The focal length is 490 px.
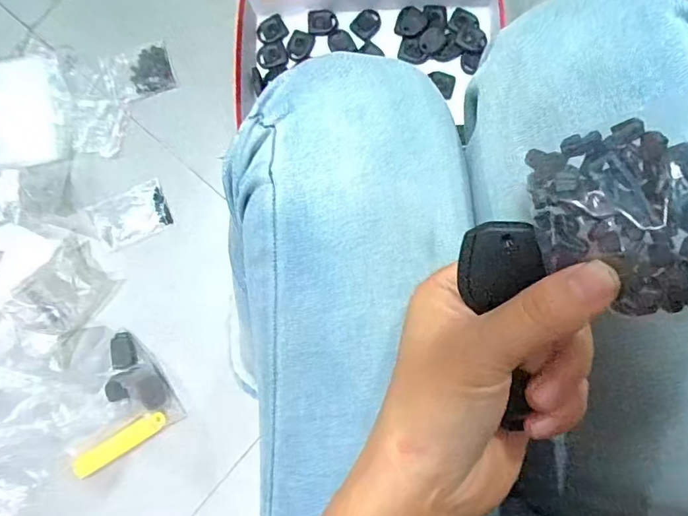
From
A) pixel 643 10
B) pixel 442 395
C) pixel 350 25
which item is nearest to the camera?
pixel 442 395

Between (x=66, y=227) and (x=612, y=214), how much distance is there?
671mm

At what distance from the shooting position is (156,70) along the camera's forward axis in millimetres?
659

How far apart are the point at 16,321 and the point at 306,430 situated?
0.564 metres

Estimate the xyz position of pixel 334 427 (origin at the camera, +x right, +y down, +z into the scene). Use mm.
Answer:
(-4, 76, 222)

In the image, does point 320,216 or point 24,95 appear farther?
point 24,95

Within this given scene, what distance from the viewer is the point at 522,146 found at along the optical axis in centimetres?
20.9

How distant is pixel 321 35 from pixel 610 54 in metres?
0.520

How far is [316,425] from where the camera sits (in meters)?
0.225

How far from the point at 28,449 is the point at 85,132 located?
1.270ft

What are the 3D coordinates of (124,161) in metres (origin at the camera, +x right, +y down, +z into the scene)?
(-0.287, -0.127, 0.658)

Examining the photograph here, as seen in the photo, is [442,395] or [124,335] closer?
[442,395]

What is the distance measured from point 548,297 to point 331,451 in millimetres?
125

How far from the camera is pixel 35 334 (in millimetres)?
628

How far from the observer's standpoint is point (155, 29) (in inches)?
25.76

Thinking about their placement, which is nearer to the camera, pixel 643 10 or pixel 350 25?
pixel 643 10

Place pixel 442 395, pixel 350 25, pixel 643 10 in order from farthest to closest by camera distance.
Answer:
1. pixel 350 25
2. pixel 643 10
3. pixel 442 395

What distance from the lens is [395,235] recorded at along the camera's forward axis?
21.4 centimetres

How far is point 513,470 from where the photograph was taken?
7.05 inches

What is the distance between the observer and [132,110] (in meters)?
0.658

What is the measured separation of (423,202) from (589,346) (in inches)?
3.55

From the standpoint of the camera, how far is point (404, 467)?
0.534ft

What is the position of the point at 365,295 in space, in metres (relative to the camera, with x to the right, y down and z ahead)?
(0.010, 0.017, 0.214)
